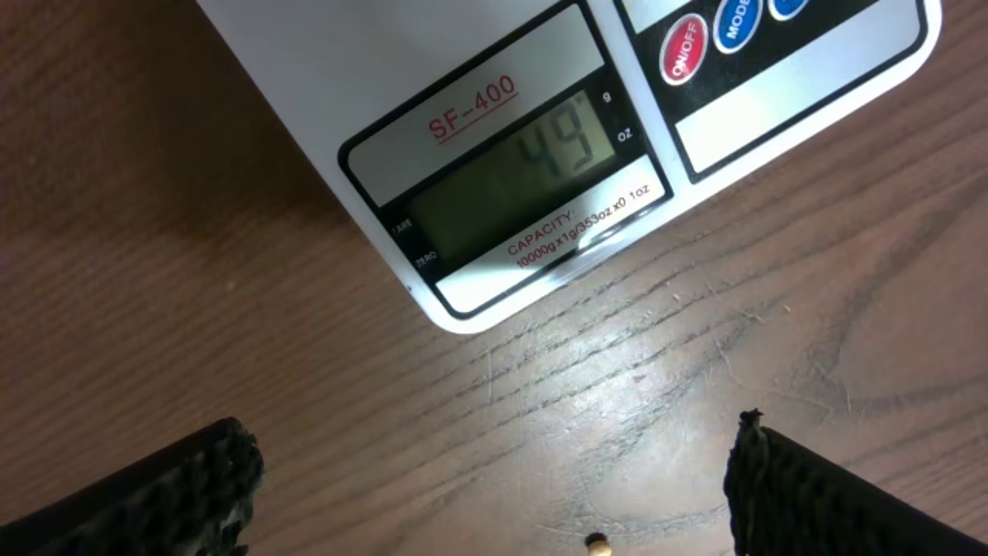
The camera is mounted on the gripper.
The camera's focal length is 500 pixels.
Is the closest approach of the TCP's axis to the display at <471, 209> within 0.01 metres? no
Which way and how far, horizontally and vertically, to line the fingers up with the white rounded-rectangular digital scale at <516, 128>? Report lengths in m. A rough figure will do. right 0.01, up 0.05
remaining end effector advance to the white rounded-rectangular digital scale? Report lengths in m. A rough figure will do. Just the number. 0.06
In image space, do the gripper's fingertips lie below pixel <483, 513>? no
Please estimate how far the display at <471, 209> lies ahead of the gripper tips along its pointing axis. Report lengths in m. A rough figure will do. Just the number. 0.05
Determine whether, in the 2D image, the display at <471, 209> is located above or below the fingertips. above
